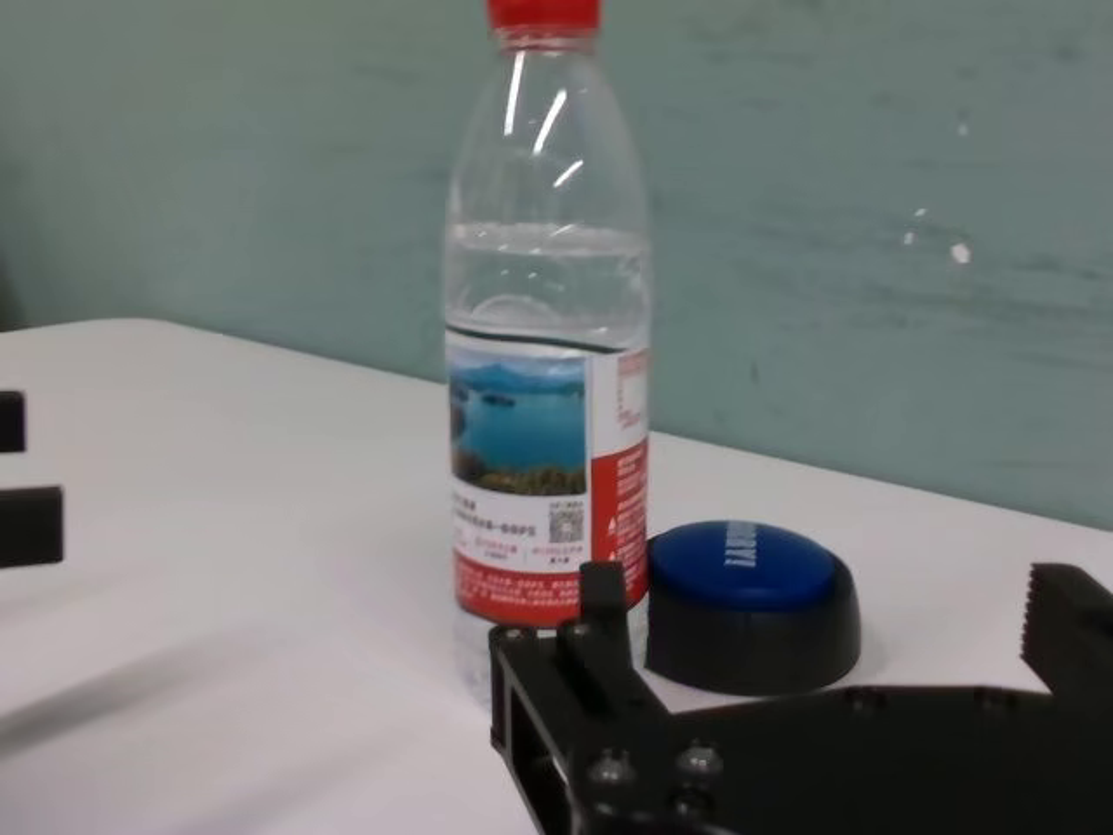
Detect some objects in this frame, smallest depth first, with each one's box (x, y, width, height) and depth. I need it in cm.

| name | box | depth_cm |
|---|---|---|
| clear plastic water bottle | [443, 0, 207, 701] | 28.6 |
| blue and black button | [647, 520, 214, 176] | 34.3 |

